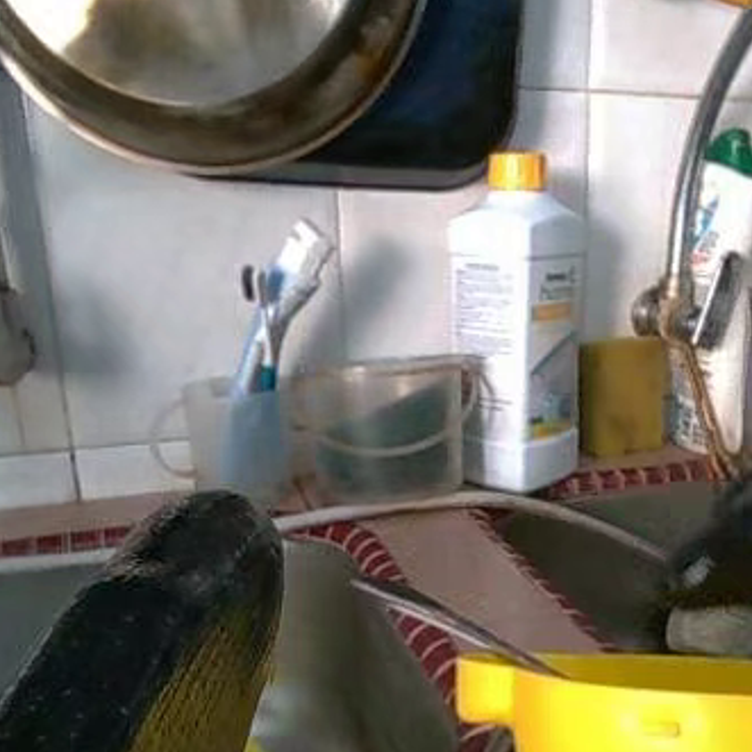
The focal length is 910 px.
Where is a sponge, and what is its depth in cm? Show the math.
Position in the image: (621, 369)
Edges: (622, 339), (622, 453)
Size in the image = 453 - 339 = 114 px
Actual size: about 9.3 cm
Distance from the camera = focal length * actual size / size in the image = 910 * 9.3 / 114 = 74.2 cm
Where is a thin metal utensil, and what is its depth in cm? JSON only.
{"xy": [475, 634], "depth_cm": 31.9}
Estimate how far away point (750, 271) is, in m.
0.701
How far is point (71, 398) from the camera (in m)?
0.622
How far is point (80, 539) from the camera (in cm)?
57.8
